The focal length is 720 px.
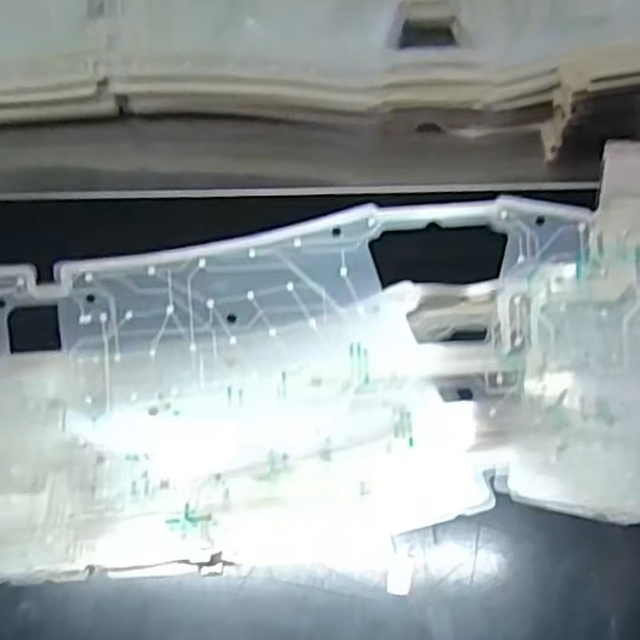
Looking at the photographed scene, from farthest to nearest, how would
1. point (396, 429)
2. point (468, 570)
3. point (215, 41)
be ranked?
point (215, 41) → point (396, 429) → point (468, 570)

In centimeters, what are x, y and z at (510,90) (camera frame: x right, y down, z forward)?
(9.9, -11.7, 37.4)

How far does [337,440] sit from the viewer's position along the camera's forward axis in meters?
0.320

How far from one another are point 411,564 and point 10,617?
0.543ft

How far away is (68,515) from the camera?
0.318m

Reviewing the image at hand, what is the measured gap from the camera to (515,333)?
319 millimetres

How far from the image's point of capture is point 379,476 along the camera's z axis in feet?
1.025

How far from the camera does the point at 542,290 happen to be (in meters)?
0.318

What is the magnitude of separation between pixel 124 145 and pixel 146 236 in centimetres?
7.8

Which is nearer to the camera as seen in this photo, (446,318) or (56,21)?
(446,318)

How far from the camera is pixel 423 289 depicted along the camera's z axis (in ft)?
1.144

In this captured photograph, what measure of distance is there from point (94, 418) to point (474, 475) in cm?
17.1

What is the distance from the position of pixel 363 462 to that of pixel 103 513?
11.4 centimetres

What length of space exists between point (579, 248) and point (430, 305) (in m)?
0.075

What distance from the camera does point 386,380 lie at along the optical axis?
0.321 m

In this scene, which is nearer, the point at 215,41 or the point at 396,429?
the point at 396,429

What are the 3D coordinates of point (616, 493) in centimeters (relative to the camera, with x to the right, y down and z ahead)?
(12.9, 7.6, 29.9)

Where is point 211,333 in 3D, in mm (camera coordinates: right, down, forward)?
(-48, 7, 332)

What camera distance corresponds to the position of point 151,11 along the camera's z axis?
1.352 feet

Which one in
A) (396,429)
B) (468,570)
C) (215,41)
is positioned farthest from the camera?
(215,41)

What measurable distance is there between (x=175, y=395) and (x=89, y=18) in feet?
0.725

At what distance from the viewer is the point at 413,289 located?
0.348 metres

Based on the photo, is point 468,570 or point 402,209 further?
point 402,209
